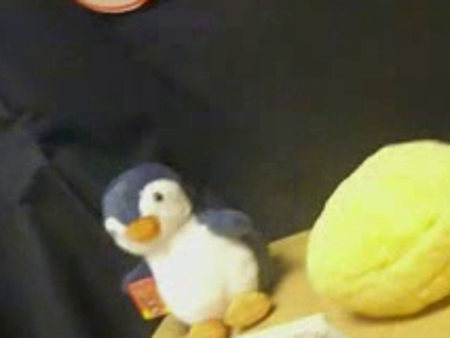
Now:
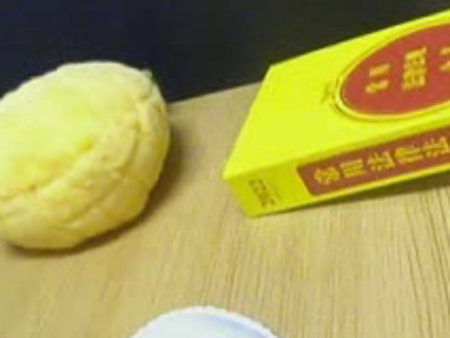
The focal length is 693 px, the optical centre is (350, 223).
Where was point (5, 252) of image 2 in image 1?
[353, 321]
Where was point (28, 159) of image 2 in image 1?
[377, 241]
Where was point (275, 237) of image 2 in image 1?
out of view
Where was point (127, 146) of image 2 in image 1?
out of view
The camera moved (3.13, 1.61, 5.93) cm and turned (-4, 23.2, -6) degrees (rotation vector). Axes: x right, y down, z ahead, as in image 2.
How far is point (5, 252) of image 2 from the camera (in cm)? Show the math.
Match in image 1: (353, 321)
Lens distortion: too large to triangulate
Estimated depth ≈ 51.6 cm
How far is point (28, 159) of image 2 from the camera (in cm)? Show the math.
Match in image 1: (377, 241)
Lens distortion: too large to triangulate
Estimated depth ≈ 42.9 cm
